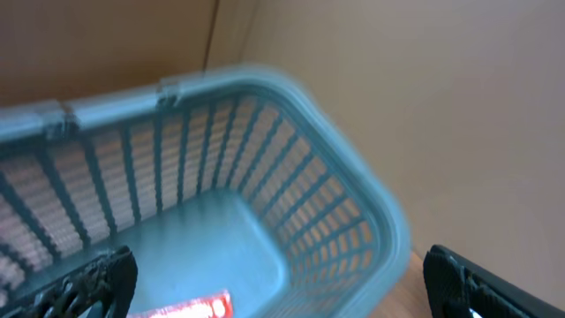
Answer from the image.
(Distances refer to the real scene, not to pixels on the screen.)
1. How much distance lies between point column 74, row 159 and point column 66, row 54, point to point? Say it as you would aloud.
Twenty-seven centimetres
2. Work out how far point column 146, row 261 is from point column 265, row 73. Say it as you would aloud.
Thirty-four centimetres
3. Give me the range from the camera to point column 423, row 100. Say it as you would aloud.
Fifty centimetres
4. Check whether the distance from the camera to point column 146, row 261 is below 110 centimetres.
Yes
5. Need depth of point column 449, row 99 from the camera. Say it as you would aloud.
Forty-seven centimetres
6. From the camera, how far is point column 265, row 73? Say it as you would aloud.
Forty-one centimetres
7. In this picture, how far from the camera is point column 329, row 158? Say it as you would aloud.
Thirty-eight centimetres
